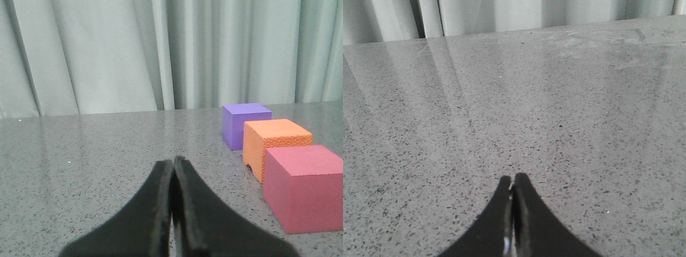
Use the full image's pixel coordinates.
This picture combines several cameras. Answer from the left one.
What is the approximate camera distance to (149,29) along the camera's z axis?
62.7cm

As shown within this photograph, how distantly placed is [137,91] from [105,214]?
41.7cm

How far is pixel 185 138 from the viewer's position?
1.554 feet

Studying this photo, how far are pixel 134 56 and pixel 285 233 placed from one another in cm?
50.2

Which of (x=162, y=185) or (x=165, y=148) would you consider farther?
(x=165, y=148)

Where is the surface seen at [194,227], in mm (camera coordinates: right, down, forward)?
(6, 28, 67)

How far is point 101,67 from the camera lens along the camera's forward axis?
2.090 feet

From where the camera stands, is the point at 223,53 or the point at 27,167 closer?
the point at 27,167

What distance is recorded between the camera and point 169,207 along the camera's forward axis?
0.314ft

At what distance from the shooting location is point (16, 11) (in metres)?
0.579

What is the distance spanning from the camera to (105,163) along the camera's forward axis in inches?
15.38

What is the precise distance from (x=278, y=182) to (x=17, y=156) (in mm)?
400

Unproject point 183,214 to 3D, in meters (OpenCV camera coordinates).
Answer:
(0.004, 0.030, 0.080)

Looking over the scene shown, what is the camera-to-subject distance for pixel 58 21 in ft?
1.991

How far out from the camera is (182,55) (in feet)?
2.138

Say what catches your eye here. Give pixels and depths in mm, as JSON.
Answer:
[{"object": "rough orange foam cube", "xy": [276, 131], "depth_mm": 316}]

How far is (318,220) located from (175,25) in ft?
1.704

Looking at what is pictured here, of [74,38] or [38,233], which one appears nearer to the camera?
[38,233]
